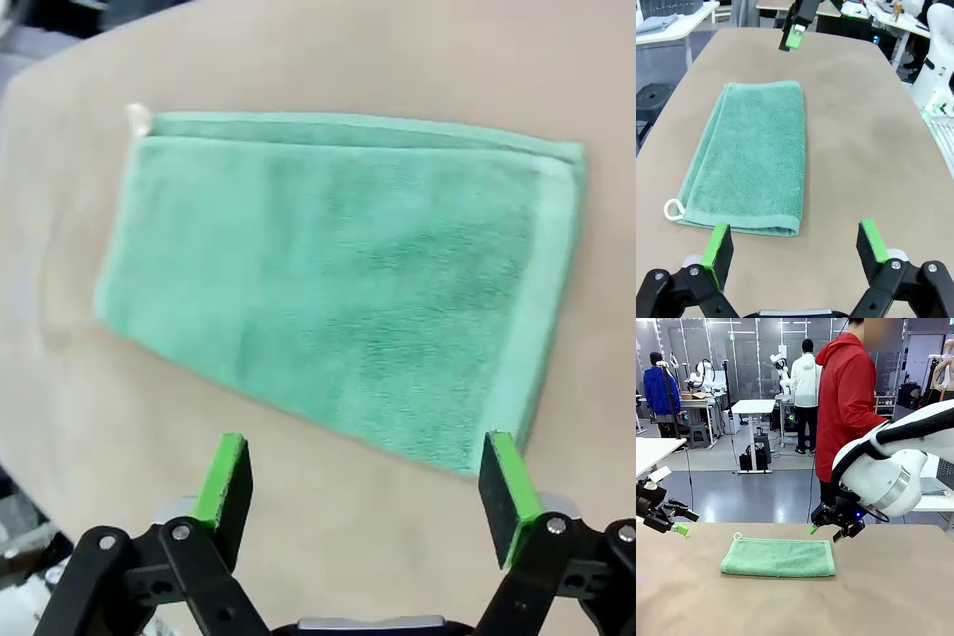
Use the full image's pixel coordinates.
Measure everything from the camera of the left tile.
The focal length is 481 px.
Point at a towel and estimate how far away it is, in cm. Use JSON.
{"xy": [347, 272], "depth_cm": 27.5}
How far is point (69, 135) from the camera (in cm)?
42.3
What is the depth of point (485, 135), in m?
0.231
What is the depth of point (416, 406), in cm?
26.2
